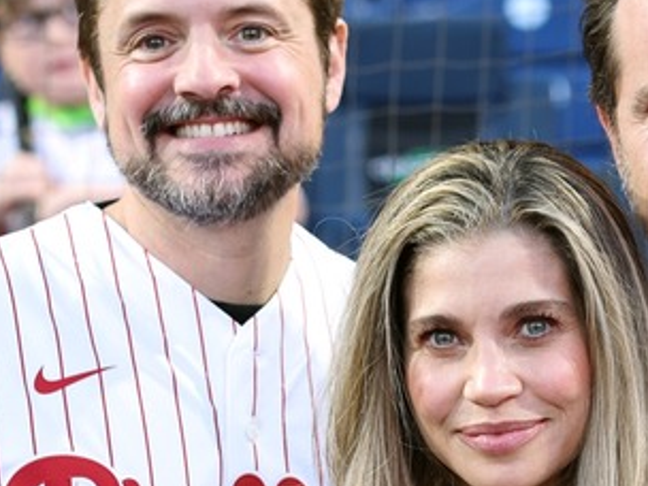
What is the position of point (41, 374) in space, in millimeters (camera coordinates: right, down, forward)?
(-299, 139, 2343)

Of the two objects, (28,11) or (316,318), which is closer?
(316,318)

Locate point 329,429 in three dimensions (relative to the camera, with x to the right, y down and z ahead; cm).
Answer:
(1, 20, 230)

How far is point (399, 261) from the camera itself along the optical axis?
2.22 m

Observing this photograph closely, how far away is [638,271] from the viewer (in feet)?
7.12

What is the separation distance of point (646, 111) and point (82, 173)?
7.52 ft

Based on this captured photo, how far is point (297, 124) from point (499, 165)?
0.99 ft

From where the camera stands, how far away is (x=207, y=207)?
2363 mm

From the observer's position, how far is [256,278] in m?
2.49

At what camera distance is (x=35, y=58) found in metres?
4.36

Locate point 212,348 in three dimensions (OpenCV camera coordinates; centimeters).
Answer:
(-12, 12, 242)

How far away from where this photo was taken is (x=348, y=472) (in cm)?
225

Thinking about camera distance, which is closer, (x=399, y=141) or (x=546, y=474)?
(x=546, y=474)

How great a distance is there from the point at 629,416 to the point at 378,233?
33 cm

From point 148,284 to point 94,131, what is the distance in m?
1.99

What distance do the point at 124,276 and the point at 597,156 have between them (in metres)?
2.65

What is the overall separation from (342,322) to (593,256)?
0.94ft

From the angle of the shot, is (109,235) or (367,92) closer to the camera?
(109,235)

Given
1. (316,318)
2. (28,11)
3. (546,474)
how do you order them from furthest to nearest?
(28,11)
(316,318)
(546,474)

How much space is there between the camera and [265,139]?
2.38 meters

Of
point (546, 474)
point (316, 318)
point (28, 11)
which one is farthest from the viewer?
point (28, 11)

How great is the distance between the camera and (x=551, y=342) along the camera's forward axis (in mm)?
2128

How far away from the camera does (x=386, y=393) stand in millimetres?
2244
